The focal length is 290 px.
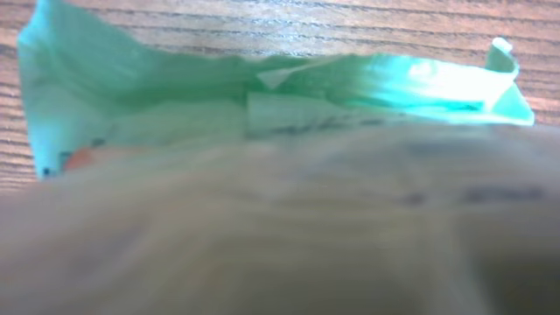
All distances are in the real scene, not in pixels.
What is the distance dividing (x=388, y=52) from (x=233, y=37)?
78mm

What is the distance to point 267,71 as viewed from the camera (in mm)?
135

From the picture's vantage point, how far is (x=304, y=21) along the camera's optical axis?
134 millimetres

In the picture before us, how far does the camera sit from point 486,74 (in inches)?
6.11

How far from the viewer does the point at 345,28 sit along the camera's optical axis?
0.138 metres

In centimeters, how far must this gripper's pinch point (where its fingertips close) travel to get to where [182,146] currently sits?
7.1

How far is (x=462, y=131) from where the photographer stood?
0.526 ft

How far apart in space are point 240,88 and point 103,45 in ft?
0.198

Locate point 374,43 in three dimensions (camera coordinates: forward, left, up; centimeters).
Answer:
(14.2, -4.7, 5.8)

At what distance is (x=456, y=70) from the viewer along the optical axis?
0.498ft

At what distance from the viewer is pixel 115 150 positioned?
12.7 centimetres

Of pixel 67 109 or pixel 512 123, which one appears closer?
pixel 67 109

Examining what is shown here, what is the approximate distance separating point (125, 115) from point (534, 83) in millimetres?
221

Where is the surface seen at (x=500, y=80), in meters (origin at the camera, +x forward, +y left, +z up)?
(0.158, -0.123, 0.044)

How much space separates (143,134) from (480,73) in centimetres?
17.8

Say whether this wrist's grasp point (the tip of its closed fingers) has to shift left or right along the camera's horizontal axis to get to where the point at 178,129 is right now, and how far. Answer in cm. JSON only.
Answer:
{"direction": "left", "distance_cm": 4.7}

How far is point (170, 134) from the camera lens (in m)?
0.132

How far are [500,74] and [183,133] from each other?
0.571 ft

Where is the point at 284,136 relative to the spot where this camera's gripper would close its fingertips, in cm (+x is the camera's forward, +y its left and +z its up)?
(4.4, -0.3, 4.5)

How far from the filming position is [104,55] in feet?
0.398

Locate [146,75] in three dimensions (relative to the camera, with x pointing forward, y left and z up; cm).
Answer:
(12.6, 6.0, 3.7)

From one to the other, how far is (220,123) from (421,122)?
0.108 meters

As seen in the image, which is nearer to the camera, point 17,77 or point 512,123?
point 17,77
